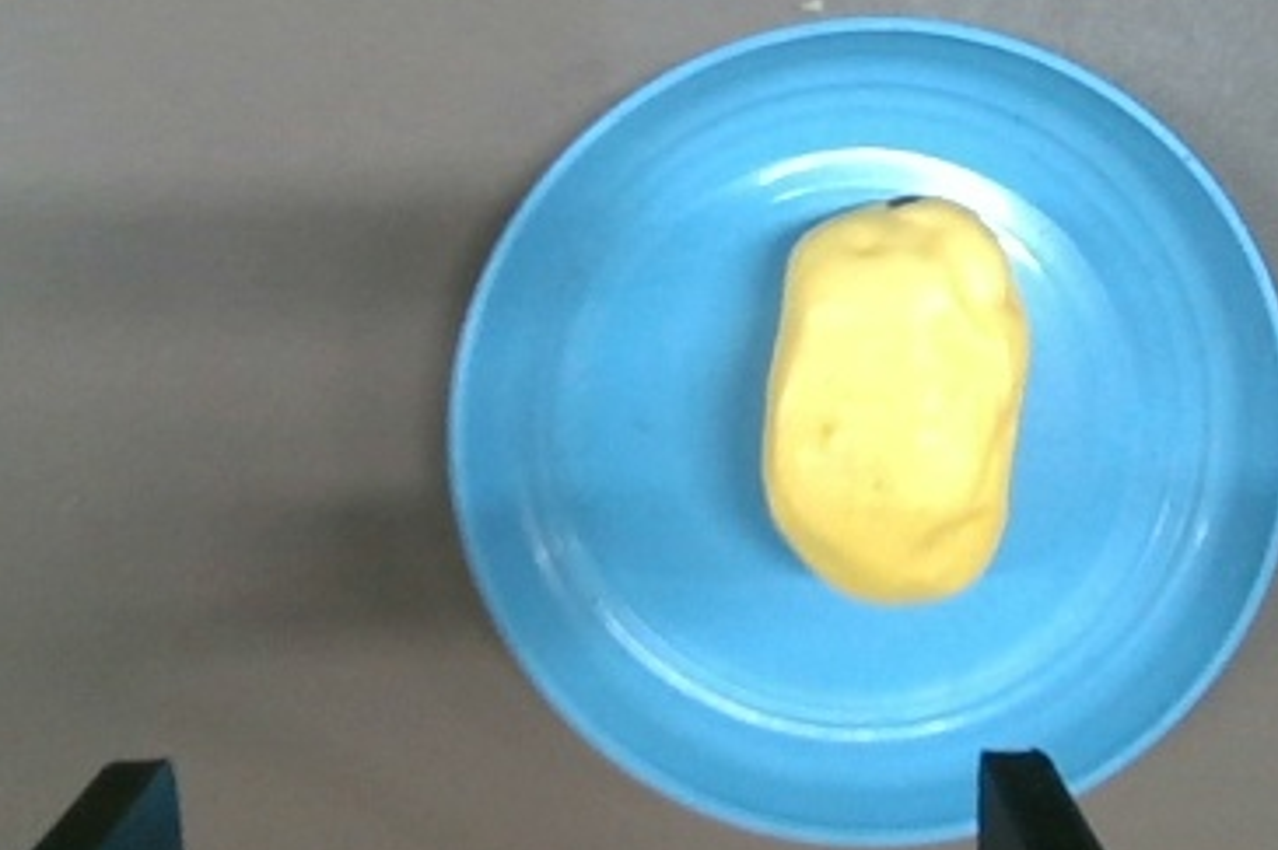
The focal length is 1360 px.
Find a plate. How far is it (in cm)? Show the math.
Pixel: (596, 459)
Opposite edges: (476, 585), (1269, 276)
Size in pixels = sqrt((1269 - 476)**2 + (585 - 276)**2) = 851 px
Real size ~ 19.9 cm
Depth = focal length * real size / size in pixels = 1360 * 19.9 / 851 = 31.8 cm
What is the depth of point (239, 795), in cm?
35.5
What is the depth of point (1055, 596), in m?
0.33
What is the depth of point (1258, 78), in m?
0.32
